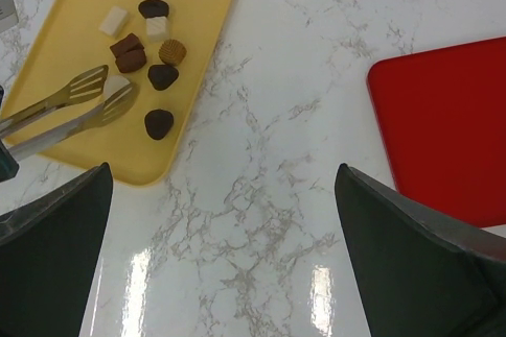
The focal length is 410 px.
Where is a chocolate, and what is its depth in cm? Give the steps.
Position in the image: (163, 76)
Edge pixels: (148, 77), (177, 77)
Size in the image = 177 - 148 = 29 px
Real size ≈ 3.2 cm
Distance from the camera = focal length × real size / size in the image = 410 × 3.2 / 29 = 45.2 cm
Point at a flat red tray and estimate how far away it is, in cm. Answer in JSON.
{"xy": [468, 123], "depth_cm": 40.9}
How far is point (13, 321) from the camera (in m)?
0.082
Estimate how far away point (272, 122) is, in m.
0.444
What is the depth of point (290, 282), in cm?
39.2
